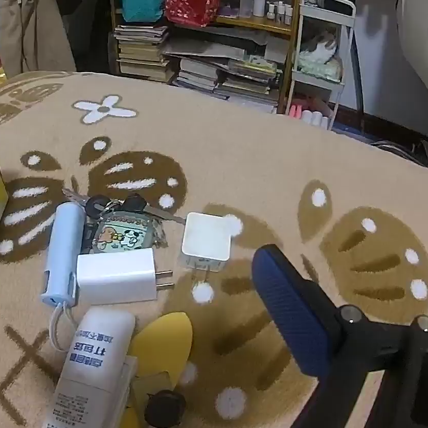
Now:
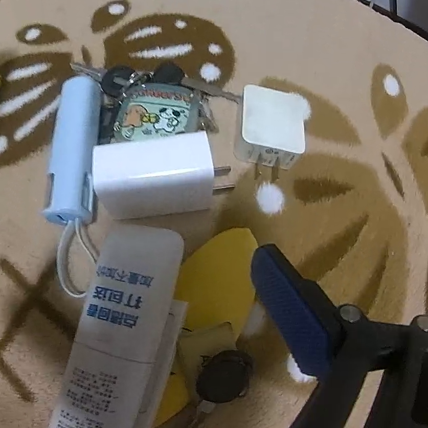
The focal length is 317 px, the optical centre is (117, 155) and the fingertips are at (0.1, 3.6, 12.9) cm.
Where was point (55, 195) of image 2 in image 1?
[50, 285]
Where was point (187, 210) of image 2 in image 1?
[140, 300]
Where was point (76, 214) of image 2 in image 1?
[64, 298]
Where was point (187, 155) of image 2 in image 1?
[141, 263]
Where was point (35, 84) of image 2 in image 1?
[35, 202]
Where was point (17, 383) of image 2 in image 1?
[13, 412]
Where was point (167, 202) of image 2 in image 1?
[126, 294]
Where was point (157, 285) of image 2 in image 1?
[115, 342]
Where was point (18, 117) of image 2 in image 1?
[22, 227]
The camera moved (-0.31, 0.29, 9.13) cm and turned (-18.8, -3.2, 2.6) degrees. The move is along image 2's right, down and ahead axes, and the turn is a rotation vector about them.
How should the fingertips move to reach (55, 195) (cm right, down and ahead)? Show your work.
Same point in image 1: (50, 285)
Lens distortion: too large to triangulate
Depth by eye: about 17.7 cm
Right of the camera = (x - centre x) * depth / focal length = (55 - 117) * 17.7 / 317 = -3.5 cm
Down from the camera = (y - centre y) * depth / focal length = (195 - 155) * 17.7 / 317 = 2.2 cm
From the fingertips = (right, down, depth) - fingertips = (-3.5, 2.2, 17.7) - (0.1, 3.6, 12.9) = (-3.6, -1.4, 4.8) cm
Between the fingers? no
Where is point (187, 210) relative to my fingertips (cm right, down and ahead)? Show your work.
Same point in image 1: (140, 300)
Lens distortion: noticeable, but triangulation still works here
With the camera's turn undone = (140, 300) rotated by (18.8, 3.2, -2.6) degrees = (159, 186)
Disparity in x = 159 - 187 = -28 px
Pixels from centre = 159 - 117 = 42 px
Depth = (focal length * move right - pixels from centre * move ahead) / disparity = (317 * (-0.31) - 42 * 9.13) / (-28) = (-98.27 - 383.46) / (-28) = -481.73 / (-28) = 17.2 cm
Right of the camera: about 3.9 cm
Down from the camera: about 3.1 cm
From the fingertips = (right, down, depth) - fingertips = (3.9, 3.1, 17.2) - (0.1, 3.6, 12.9) = (3.8, -0.5, 4.3) cm
Between the fingers? no
